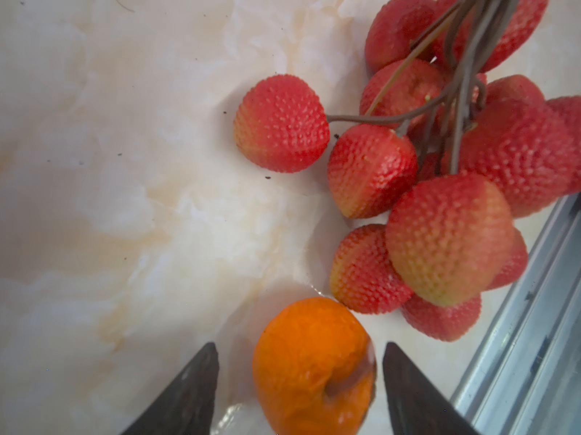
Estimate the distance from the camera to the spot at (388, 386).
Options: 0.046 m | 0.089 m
0.089 m
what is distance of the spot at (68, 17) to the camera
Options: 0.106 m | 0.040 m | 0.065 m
0.106 m
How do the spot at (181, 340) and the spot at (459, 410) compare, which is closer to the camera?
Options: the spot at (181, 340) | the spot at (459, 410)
the spot at (181, 340)
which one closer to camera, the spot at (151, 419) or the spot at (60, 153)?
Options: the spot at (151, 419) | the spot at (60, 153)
the spot at (151, 419)
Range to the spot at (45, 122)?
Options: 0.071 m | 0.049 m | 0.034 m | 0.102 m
0.102 m
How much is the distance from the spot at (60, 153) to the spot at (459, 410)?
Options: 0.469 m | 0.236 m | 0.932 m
0.236 m
